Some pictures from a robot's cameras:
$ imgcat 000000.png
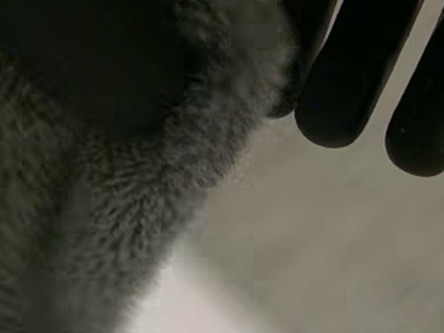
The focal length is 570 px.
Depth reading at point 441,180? 59.2 centimeters
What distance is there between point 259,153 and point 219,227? 10.2 centimeters
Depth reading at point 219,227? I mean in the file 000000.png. 68.7 centimeters
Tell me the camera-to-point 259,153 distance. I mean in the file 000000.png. 66.4 centimeters
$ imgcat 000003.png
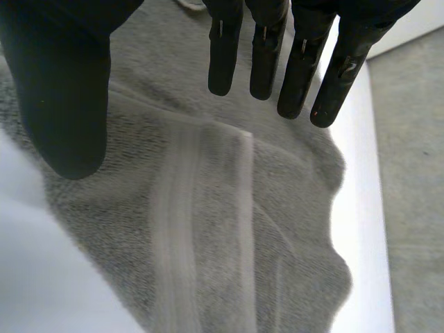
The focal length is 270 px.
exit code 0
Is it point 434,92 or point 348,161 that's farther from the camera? point 434,92
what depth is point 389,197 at 63.9 centimeters
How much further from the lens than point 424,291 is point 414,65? 21.4 centimeters
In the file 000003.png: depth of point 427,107 66.6 centimeters
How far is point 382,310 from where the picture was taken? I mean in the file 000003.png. 50.8 centimeters
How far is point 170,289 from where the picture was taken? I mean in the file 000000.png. 58.6 centimeters
